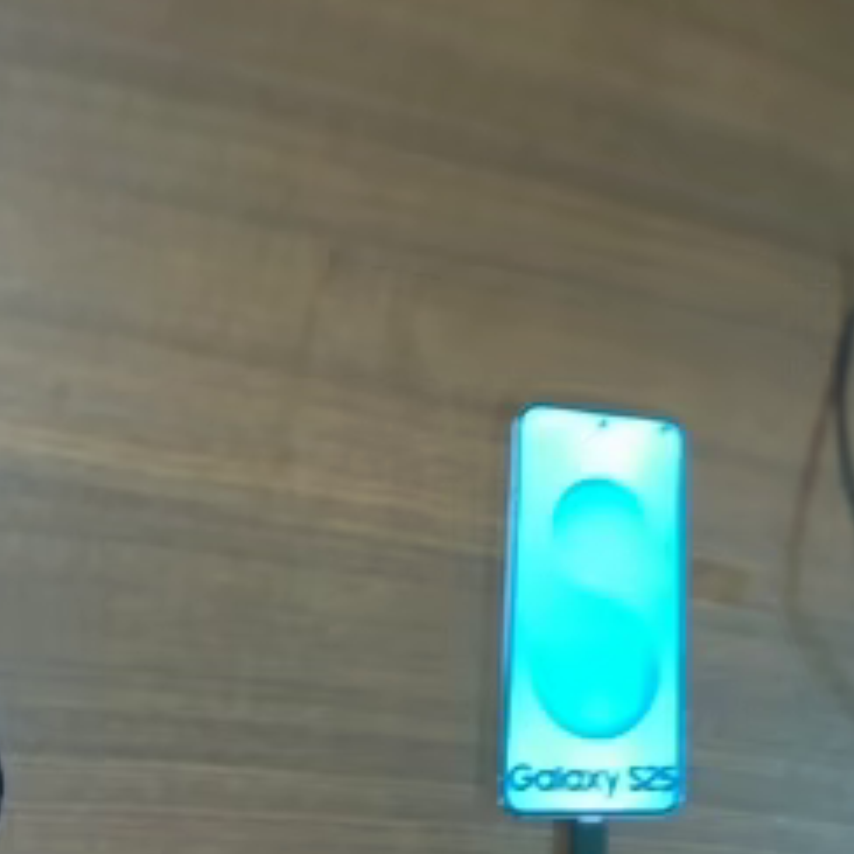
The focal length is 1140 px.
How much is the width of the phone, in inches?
2.7

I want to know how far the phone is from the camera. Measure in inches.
17.1

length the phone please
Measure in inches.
5.7

